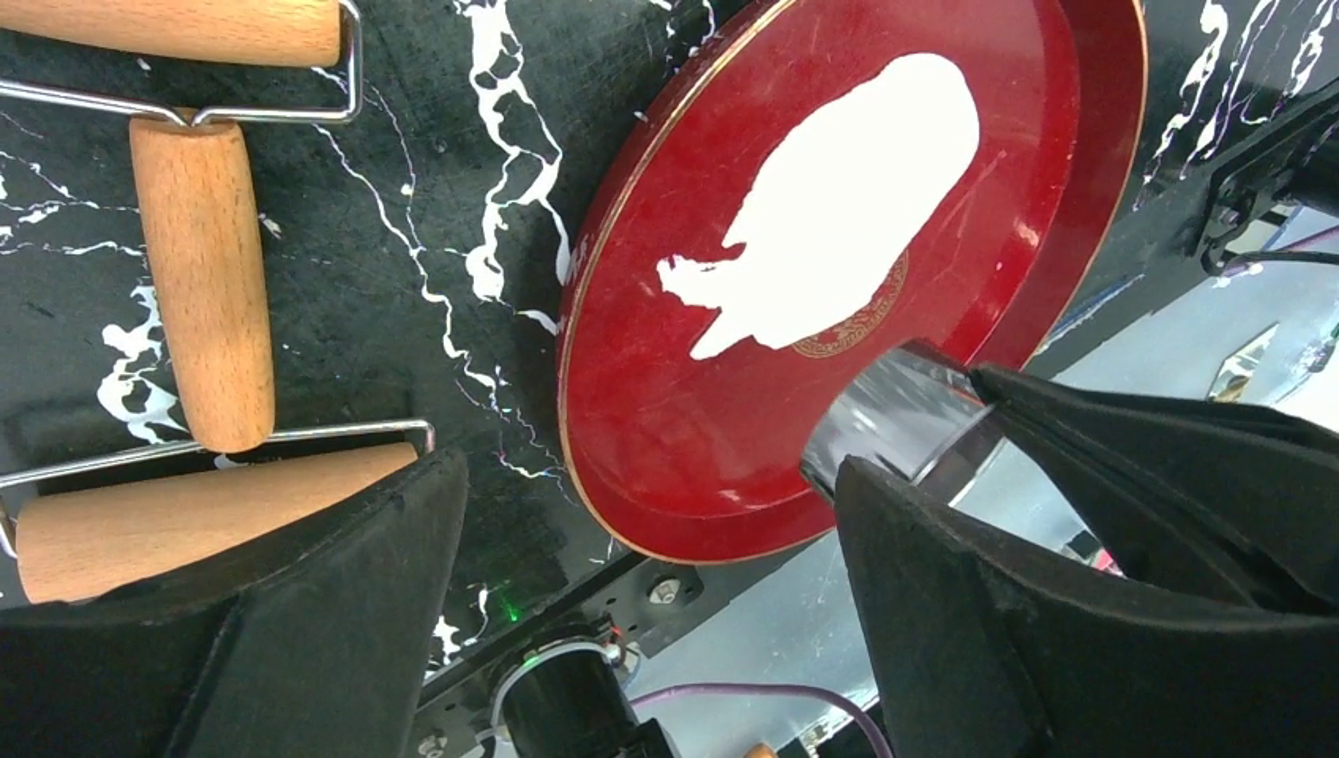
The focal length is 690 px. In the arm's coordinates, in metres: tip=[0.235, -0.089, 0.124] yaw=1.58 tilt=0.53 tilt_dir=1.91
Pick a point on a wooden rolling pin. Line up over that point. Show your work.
Wooden rolling pin: pixel (109, 536)
Where the gripper would land: (487, 250)
Gap right in the picture ≈ -0.124 m
Gap up in the picture ≈ -0.044 m
Picture right, in the arm's axes = (cos(yaw), sin(yaw)) = (cos(1.58), sin(1.58)) = (-0.009, 1.000)
Picture up, in the arm's axes = (-sin(yaw), cos(yaw)) = (-1.000, -0.009)
Move = gap right × picture right + gap up × picture up = -0.124 × (-0.009, 1.000) + (-0.044) × (-1.000, -0.009) = (0.045, -0.124) m
Target = tip + move = (0.235, -0.089) + (0.045, -0.124) = (0.280, -0.213) m
Length of the move = √(0.045² + (-0.124)²) = 0.132 m
Lined up already (within 0.02 m)? 0.132 ≥ 0.02, so no
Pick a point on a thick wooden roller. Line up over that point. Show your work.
Thick wooden roller: pixel (193, 169)
Where the gripper would land: (487, 250)
Gap right in the picture ≈ -0.068 m
Gap up in the picture ≈ 0.050 m
Picture right, in the arm's axes = (cos(yaw), sin(yaw)) = (cos(1.58), sin(1.58)) = (-0.009, 1.000)
Picture up, in the arm's axes = (-sin(yaw), cos(yaw)) = (-1.000, -0.009)
Move = gap right × picture right + gap up × picture up = -0.068 × (-0.009, 1.000) + 0.050 × (-1.000, -0.009) = (-0.049, -0.068) m
Target = tip + move = (0.235, -0.089) + (-0.049, -0.068) = (0.186, -0.157) m
Length of the move = √((-0.049)² + (-0.068)²) = 0.084 m
Lined up already (within 0.02 m)? 0.084 ≥ 0.02, so no
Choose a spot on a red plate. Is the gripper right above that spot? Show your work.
Red plate: pixel (825, 221)
Where the gripper would land: (487, 250)
Gap right in the picture ≈ 0.136 m
Gap up in the picture ≈ -0.019 m (as if seen from straight overhead; perspective puts the point's pixel above the landing spot)
Picture right, in the arm's axes = (cos(yaw), sin(yaw)) = (cos(1.58), sin(1.58)) = (-0.009, 1.000)
Picture up, in the arm's axes = (-sin(yaw), cos(yaw)) = (-1.000, -0.009)
Move = gap right × picture right + gap up × picture up = 0.136 × (-0.009, 1.000) + (-0.019) × (-1.000, -0.009) = (0.018, 0.136) m
Target = tip + move = (0.235, -0.089) + (0.018, 0.136) = (0.253, 0.047) m
Length of the move = √(0.018² + 0.136²) = 0.137 m
Lined up (within 0.02 m)? 0.137 ≥ 0.02, so no
